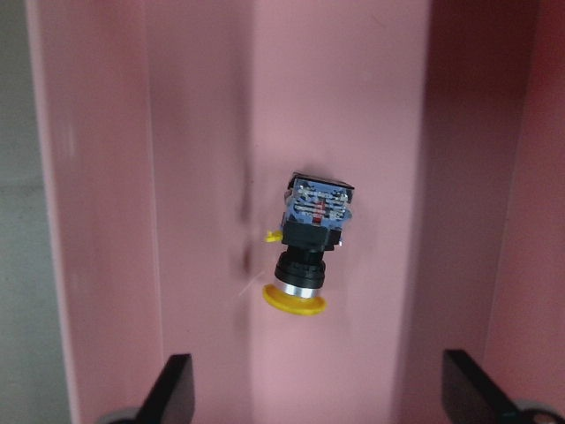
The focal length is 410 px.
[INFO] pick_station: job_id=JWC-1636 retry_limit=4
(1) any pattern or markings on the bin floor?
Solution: plain, with faint scuffs
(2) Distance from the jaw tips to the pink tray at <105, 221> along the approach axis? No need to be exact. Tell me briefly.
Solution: 32 millimeters more.
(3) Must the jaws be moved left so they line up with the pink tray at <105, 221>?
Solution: yes
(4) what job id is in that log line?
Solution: JWC-1636
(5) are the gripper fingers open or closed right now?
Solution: The gripper fingers are open, with a wide gap between them.
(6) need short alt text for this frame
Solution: A push-button switch with a yellow cap and a blue and black body lies in a pink bin, seen between two dark gripper fingers.
